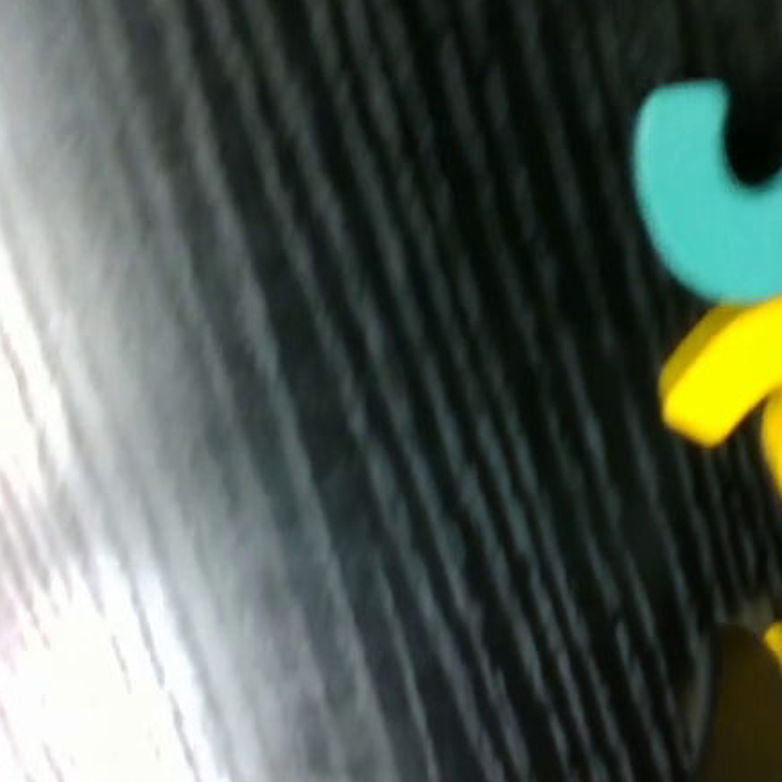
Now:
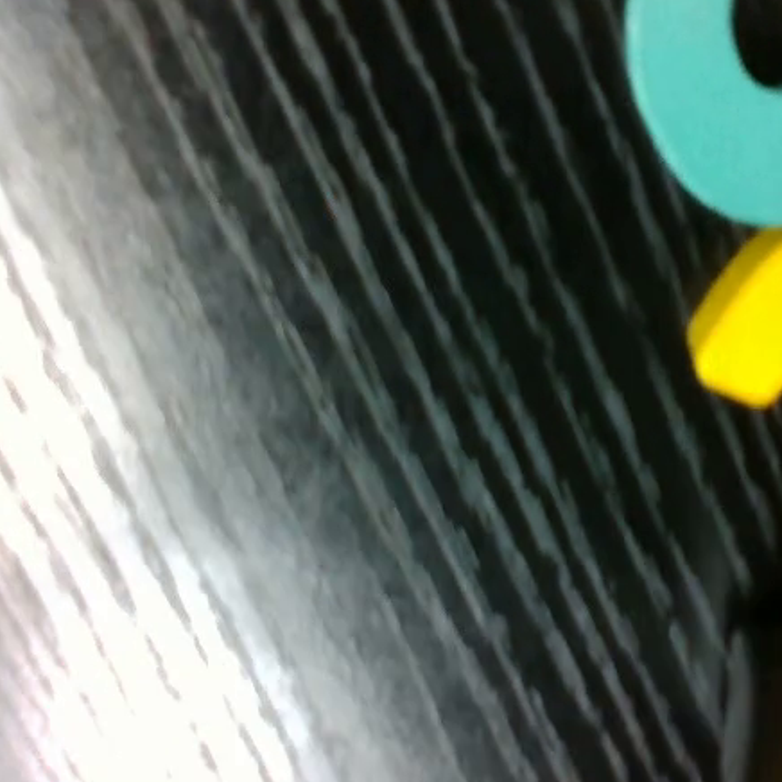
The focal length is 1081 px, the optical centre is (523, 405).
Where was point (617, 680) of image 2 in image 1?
[569, 667]
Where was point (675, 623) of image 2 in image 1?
[621, 623]
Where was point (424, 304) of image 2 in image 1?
[447, 332]
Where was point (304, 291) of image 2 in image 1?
[348, 313]
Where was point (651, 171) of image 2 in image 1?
[645, 245]
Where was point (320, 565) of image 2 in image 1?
[332, 546]
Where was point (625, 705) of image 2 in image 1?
[573, 691]
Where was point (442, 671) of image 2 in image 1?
[421, 647]
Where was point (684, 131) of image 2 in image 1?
[676, 217]
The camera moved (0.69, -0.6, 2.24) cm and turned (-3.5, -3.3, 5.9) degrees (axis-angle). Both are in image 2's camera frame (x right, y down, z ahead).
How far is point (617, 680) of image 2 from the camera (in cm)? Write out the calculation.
Same point in image 1: (569, 667)
Lens distortion: small
With the camera's turn undone = (569, 667) rotated by (3.5, 3.3, -5.9) degrees = (654, 590)
Disparity in y = 590 - 680 = -90 px
Pixels from centre = 590 - 405 = 185 px
Depth = (focal length * move down - pixels from centre * move ahead) / disparity = (1081 * (-0.6) - 185 * 2.24) / (-90) = (-648.6 - 414.4) / (-90) = -1063 / (-90) = 11.8 cm
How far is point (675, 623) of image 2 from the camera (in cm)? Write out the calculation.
Same point in image 1: (621, 623)
Lens distortion: small
With the camera's turn undone = (621, 623) rotated by (3.5, 3.3, -5.9) degrees = (701, 542)
Disparity in y = 542 - 623 = -81 px
Pixels from centre = 542 - 405 = 137 px
Depth = (focal length * move down - pixels from centre * move ahead) / disparity = (1081 * (-0.6) - 137 * 2.24) / (-81) = (-648.6 - 306.88) / (-81) = -955.48 / (-81) = 11.8 cm
